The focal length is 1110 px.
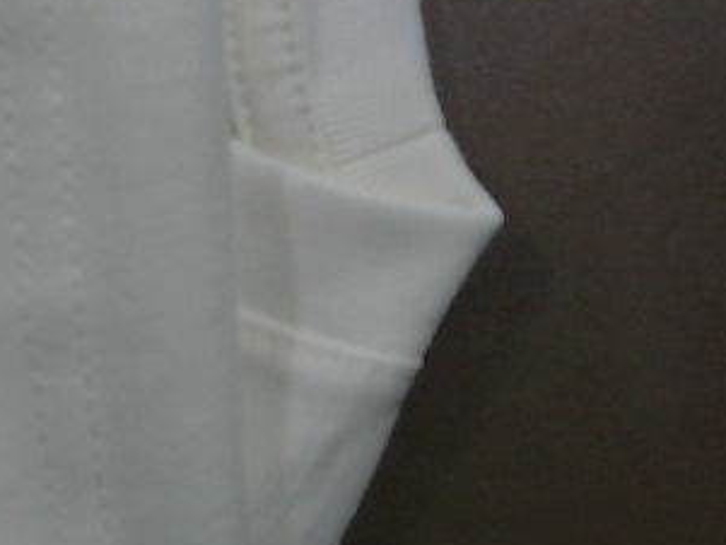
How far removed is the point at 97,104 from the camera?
0.463ft

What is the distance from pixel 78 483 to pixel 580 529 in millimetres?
69

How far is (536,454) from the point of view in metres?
0.16

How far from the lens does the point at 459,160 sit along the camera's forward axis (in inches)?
6.04

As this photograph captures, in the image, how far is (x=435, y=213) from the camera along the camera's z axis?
0.500ft

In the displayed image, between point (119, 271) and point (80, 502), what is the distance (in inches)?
1.17

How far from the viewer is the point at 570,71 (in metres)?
0.16

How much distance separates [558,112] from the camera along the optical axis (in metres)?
0.16

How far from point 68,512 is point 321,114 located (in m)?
0.06

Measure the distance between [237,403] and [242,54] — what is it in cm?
4.6

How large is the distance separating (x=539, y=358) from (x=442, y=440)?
18mm

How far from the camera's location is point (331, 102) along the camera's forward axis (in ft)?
0.49

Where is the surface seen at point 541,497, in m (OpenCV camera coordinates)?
(0.025, 0.031, 0.158)

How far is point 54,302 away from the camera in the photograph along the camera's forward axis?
14.1cm

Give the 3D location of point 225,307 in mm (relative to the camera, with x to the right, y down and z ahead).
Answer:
(-18, 5, 146)

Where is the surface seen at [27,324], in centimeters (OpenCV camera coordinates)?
(-4.3, 0.7, 14.1)

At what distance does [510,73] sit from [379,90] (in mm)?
19

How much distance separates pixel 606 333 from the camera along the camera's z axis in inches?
6.28
